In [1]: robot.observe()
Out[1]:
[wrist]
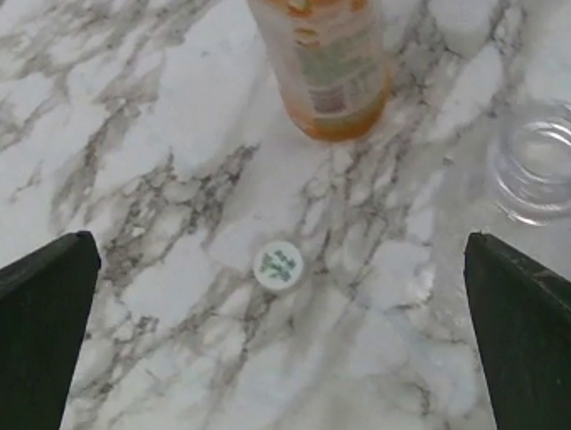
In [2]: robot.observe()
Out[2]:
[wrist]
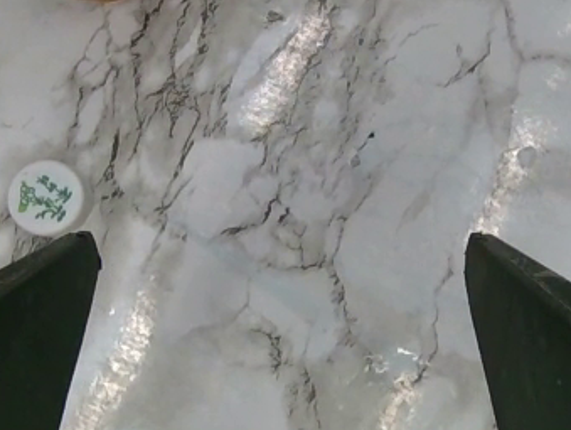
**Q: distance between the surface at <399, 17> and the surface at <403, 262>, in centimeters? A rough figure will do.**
10 cm

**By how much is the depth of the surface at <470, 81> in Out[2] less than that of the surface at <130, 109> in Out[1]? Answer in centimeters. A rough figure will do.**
17 cm

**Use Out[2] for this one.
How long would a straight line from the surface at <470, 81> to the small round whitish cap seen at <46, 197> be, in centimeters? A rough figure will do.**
18 cm

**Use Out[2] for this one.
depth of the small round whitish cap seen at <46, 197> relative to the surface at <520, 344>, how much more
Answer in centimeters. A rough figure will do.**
14 cm

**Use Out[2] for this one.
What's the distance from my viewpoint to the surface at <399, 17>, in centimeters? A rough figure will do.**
28 cm

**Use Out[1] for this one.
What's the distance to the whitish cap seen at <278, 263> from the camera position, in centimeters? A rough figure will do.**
38 cm

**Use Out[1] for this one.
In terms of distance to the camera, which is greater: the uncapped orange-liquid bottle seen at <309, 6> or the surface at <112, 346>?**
The surface at <112, 346>

